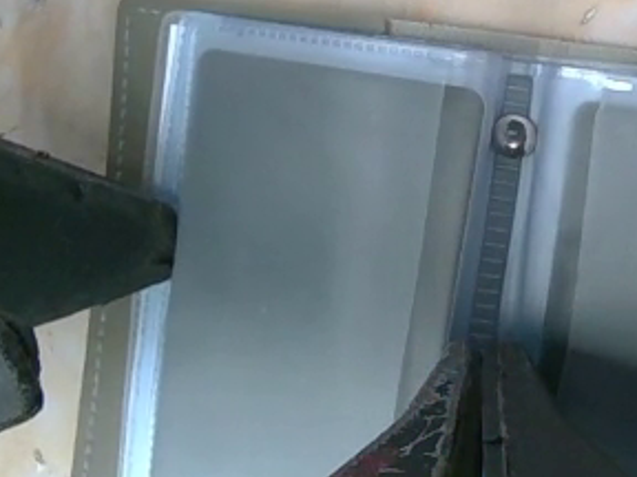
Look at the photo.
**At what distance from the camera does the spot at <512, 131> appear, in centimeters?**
14.6 cm

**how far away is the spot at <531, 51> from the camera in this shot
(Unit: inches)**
5.8 in

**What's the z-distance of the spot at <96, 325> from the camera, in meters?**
0.213 m

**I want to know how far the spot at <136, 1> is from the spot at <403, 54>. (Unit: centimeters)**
7.1 cm

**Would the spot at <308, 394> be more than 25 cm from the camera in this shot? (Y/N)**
N

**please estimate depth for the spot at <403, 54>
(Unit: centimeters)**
15.6 cm

